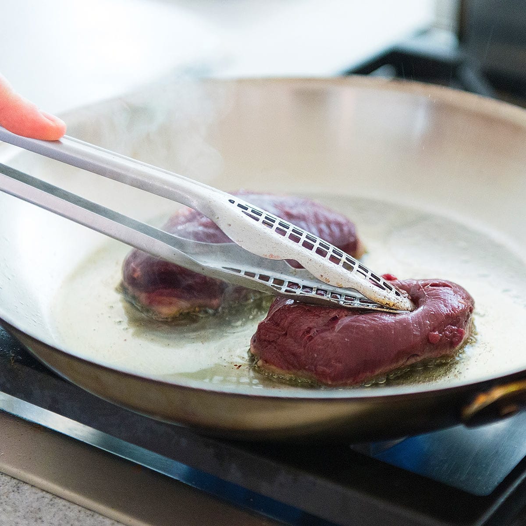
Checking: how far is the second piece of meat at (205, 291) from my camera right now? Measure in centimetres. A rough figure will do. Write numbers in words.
forty-five centimetres
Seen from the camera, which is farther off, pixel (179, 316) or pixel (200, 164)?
pixel (200, 164)
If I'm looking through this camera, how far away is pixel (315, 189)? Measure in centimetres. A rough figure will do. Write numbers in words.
fifty-seven centimetres
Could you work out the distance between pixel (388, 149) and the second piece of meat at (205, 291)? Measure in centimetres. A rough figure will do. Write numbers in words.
eighteen centimetres
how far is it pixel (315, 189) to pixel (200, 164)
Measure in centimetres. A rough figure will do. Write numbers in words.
seven centimetres
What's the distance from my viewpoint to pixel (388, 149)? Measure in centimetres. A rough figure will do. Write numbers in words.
fifty-eight centimetres
